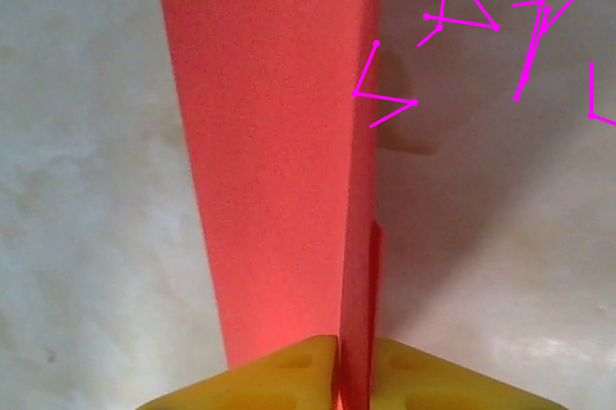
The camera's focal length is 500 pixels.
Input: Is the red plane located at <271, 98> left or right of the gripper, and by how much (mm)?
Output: About 21mm to the left.
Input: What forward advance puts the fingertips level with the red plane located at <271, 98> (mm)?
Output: Estimated 59mm.
